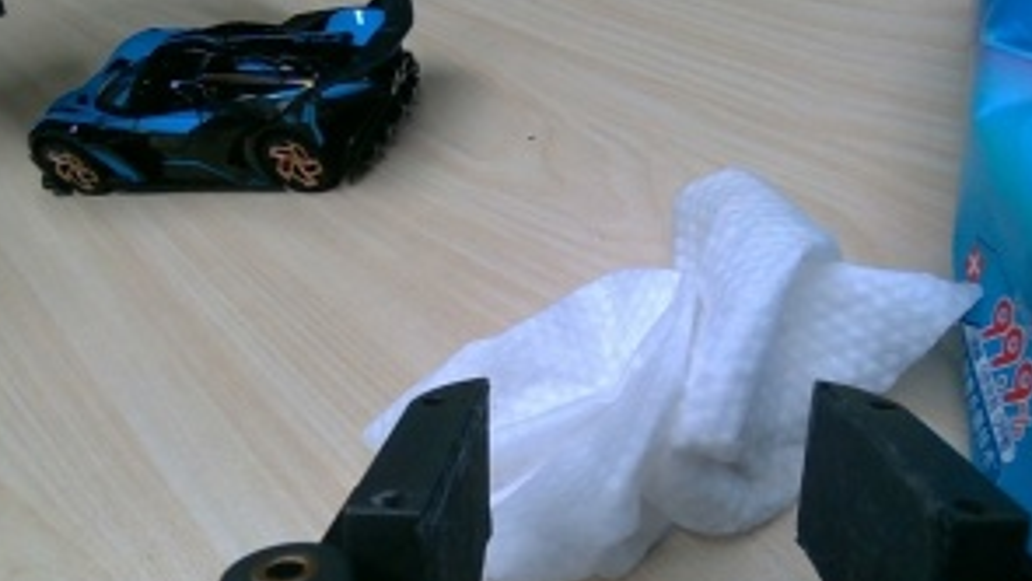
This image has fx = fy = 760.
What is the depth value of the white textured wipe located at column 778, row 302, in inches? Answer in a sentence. In camera coordinates, the white textured wipe located at column 778, row 302 has a depth of 4.4 inches.
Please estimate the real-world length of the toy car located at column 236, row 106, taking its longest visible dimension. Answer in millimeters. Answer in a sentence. In the real world, the longest dimension of the toy car located at column 236, row 106 is about 131 millimeters.
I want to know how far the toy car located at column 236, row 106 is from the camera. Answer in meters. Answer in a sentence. Seen from the camera, the toy car located at column 236, row 106 lies at a depth of 0.230 meters.
